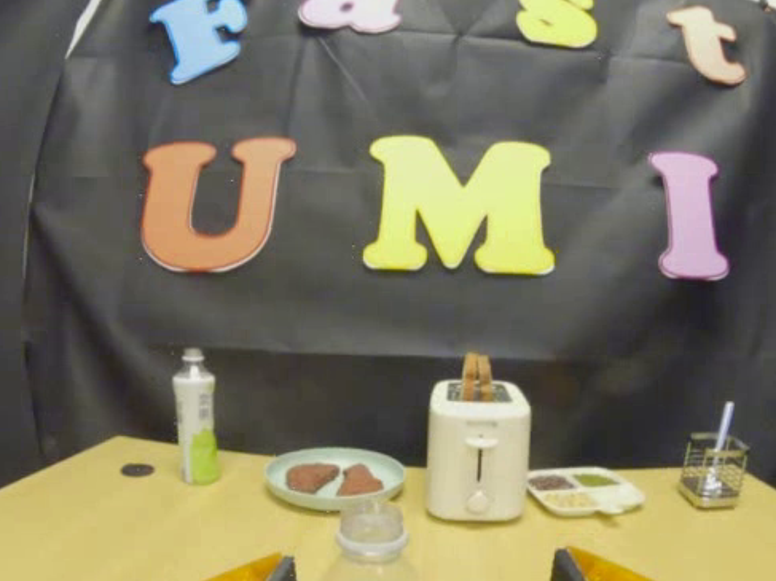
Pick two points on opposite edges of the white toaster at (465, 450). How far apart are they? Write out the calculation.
Physical size ≈ 11.8 cm
Edge pixels: (429, 448), (528, 454)
Apparent size = √((528 − 429)² + (454 − 448)²) = 99 px
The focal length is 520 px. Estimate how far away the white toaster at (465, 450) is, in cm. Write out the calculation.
Distance = focal length × physical size ÷ apparent size = 520 × 11.8 ÷ 99 = 62.0 cm
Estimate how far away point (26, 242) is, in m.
0.77
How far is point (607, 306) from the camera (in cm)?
87.3
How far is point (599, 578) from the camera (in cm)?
12.3
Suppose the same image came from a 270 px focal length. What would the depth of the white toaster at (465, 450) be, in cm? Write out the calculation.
Distance = focal length × physical size ÷ apparent size = 270 × 11.8 ÷ 99 = 32.2 cm
